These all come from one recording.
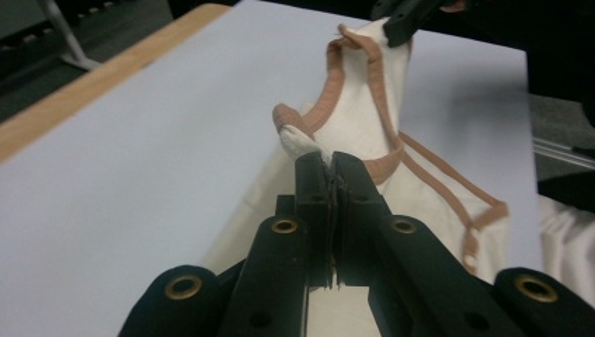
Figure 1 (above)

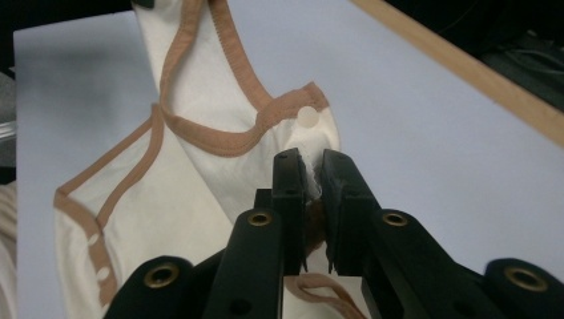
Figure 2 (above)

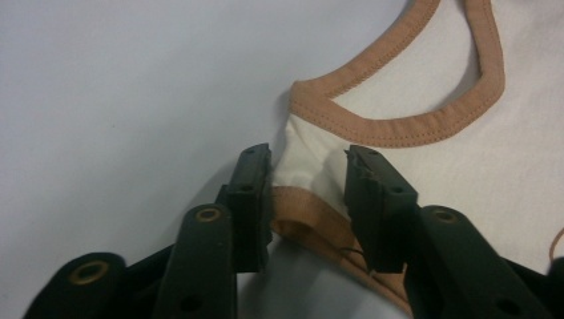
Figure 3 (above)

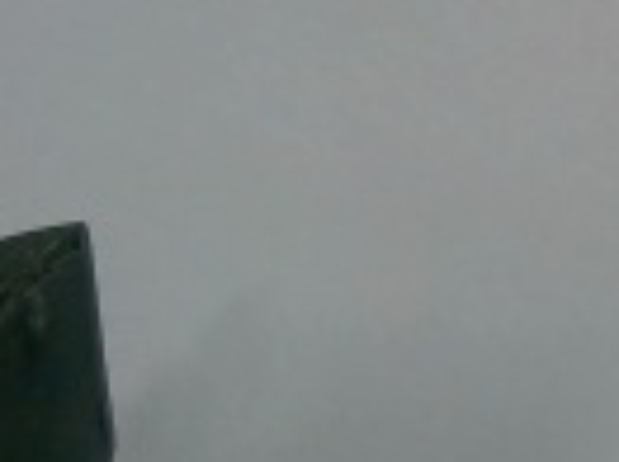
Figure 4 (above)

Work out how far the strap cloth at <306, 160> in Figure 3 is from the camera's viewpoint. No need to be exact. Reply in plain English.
That's 97 mm.
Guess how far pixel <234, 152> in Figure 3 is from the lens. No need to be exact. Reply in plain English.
Somewhere near 113 mm.
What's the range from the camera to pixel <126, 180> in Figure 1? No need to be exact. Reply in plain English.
Pixel <126, 180> in Figure 1 sits about 295 mm away.
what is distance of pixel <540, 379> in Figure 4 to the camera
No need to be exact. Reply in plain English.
The camera is 149 mm from pixel <540, 379> in Figure 4.
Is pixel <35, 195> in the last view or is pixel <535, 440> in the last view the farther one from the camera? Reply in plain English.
Pixel <35, 195> in the last view lies farther out.
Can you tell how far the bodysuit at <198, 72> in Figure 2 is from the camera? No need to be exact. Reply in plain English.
About 167 mm from the camera.
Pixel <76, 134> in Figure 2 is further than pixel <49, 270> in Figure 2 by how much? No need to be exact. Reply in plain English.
It's 81 mm deeper.
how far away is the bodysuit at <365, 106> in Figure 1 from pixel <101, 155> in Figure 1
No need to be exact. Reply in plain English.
Roughly 282 mm in a straight line.
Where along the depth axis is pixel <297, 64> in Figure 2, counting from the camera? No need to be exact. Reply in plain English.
I'd say 381 mm.
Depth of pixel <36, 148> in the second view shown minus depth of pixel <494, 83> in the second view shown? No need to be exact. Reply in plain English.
About -141 mm.
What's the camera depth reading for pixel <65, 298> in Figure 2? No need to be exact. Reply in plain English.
196 mm or so.
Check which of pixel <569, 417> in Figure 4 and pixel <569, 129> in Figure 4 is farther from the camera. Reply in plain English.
That would be pixel <569, 129> in Figure 4.
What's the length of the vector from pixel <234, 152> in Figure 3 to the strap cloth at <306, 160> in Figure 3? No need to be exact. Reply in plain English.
Looks like 32 mm.
